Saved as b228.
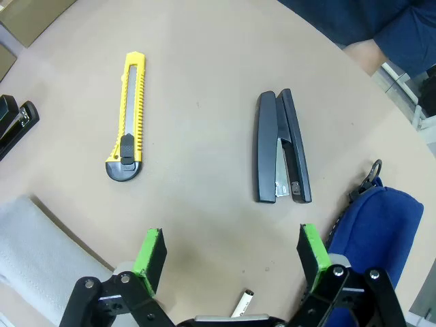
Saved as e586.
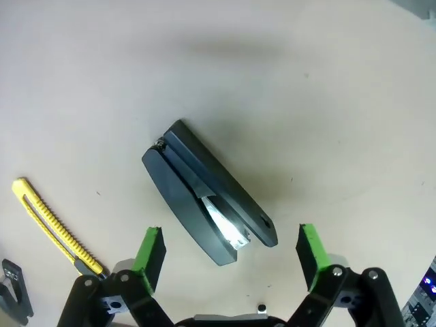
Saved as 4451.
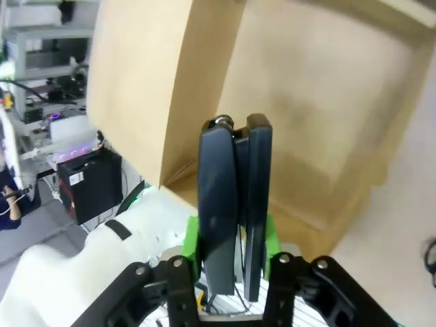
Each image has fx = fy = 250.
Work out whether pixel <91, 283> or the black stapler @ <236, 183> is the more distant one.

pixel <91, 283>

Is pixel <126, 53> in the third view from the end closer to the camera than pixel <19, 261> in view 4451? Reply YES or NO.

YES

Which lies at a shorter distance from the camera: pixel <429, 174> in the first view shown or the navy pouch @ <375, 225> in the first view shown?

navy pouch @ <375, 225> in the first view shown

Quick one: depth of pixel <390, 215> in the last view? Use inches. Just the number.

8.4

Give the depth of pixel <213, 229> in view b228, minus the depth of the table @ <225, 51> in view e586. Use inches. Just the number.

3.1

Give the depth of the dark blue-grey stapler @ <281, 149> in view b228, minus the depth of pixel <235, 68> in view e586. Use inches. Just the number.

2.7

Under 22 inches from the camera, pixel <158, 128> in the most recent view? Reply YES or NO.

YES

